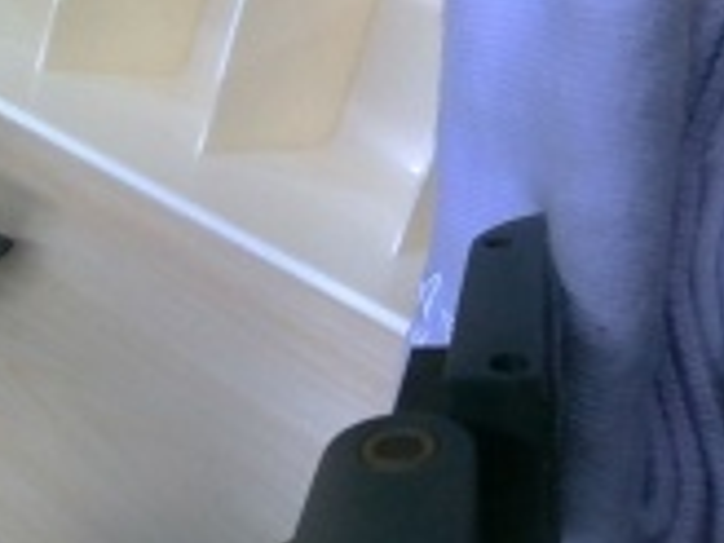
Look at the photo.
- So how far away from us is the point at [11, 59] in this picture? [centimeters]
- 26.2 centimeters
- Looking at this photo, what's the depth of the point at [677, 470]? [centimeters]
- 9.4 centimeters
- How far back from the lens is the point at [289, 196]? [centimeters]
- 22.1 centimeters
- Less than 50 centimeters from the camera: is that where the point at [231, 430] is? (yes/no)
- Yes
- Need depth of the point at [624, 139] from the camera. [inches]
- 3.4 inches
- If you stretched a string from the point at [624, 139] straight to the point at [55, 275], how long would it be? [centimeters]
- 27.7 centimeters
